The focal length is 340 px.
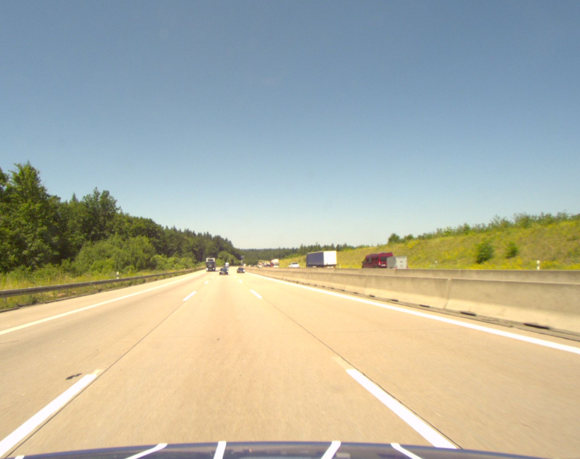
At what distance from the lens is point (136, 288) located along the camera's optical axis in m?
26.8

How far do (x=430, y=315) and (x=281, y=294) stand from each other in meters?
9.49

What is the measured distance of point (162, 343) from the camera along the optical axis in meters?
6.91

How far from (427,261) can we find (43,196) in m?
60.9

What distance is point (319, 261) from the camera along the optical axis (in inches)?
2996

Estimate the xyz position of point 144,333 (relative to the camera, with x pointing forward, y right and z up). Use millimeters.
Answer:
(7996, -3823, -2680)

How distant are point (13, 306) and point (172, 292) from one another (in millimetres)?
10775

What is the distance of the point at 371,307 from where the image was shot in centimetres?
1301

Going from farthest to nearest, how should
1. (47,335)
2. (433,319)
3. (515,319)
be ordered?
(433,319), (515,319), (47,335)

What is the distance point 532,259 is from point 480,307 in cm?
3654

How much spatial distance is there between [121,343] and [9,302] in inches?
413

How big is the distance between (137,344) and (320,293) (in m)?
13.7

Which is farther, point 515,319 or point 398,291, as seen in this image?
point 398,291

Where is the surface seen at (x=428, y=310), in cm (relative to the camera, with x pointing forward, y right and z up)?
(1213, 439, -277)

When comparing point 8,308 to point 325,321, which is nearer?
point 325,321

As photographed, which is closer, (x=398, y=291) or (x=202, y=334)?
(x=202, y=334)

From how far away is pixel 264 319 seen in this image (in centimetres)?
1017

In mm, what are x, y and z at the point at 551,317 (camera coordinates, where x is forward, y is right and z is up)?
(8237, 5358, -1937)

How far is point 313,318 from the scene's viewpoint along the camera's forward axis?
33.7ft

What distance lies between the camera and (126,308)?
13125 mm

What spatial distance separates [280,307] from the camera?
13.1m

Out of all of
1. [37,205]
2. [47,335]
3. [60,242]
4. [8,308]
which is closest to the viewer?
[47,335]

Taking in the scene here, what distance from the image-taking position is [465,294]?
10722mm
